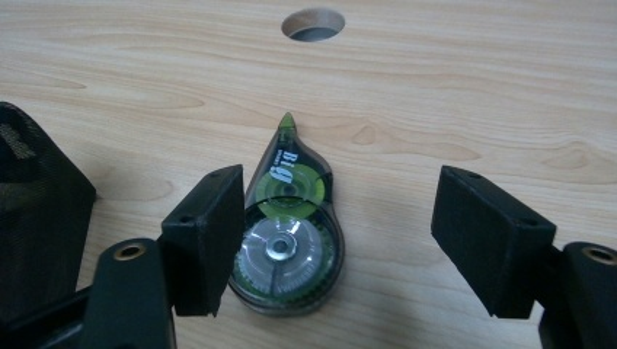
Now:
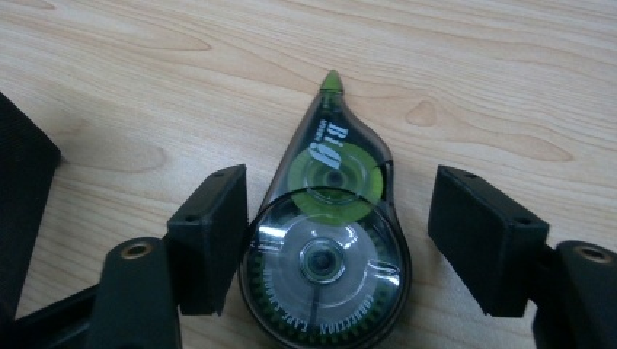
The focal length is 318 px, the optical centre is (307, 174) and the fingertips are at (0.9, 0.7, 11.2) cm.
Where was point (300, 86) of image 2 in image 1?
[272, 125]
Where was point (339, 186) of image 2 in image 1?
[292, 195]
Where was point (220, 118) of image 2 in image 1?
[212, 155]
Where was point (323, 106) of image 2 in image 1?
[280, 140]
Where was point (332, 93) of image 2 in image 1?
[287, 130]
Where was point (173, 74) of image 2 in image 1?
[176, 126]
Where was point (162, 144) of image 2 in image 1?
[169, 178]
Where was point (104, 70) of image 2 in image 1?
[124, 129]
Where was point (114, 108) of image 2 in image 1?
[133, 156]
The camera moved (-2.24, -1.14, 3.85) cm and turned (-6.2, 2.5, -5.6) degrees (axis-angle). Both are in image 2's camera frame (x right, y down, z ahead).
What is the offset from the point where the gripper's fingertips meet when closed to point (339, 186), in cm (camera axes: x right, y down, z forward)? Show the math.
In image 1: (292, 195)
Lens distortion: small
With the camera's turn undone = (292, 195) rotated by (6.2, -2.5, 5.6) degrees = (278, 158)
Shift in x = 278 - 339 = -61 px
Pixels from centre = 278 - 307 = -29 px
Depth = (focal length * move right - pixels from centre * move ahead) / shift = (318 * (-2.24) - (-29) * 3.85) / (-61) = (-712.32 - (-111.65)) / (-61) = -600.67 / (-61) = 9.8 cm
Right of the camera = (x - centre x) * depth / focal length = (339 - 307) * 9.8 / 318 = 1.0 cm
Down from the camera = (y - centre y) * depth / focal length = (186 - 174) * 9.8 / 318 = 0.4 cm
Offset = (right, down, depth) - fingertips = (1.0, 0.4, 9.8) - (0.9, 0.7, 11.2) = (0.1, -0.3, -1.4) cm
Is that point where the fingertips would close? yes
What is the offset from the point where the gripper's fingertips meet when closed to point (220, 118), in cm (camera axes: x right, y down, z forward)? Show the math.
In image 1: (212, 155)
Lens distortion: small
With the camera's turn undone = (212, 155) rotated by (6.2, -2.5, 5.6) degrees = (199, 109)
Shift in x = 199 - 220 = -21 px
Pixels from centre = 199 - 307 = -108 px
Depth = (focal length * move right - pixels from centre * move ahead) / shift = (318 * (-2.24) - (-108) * 3.85) / (-21) = (-712.32 - (-415.8)) / (-21) = -296.52 / (-21) = 14.1 cm
Right of the camera = (x - centre x) * depth / focal length = (220 - 307) * 14.1 / 318 = -3.9 cm
Down from the camera = (y - centre y) * depth / focal length = (118 - 174) * 14.1 / 318 = -2.5 cm
Offset = (right, down, depth) - fingertips = (-3.9, -2.5, 14.1) - (0.9, 0.7, 11.2) = (-4.8, -3.2, 2.9) cm
Is that point where the fingertips would close? no
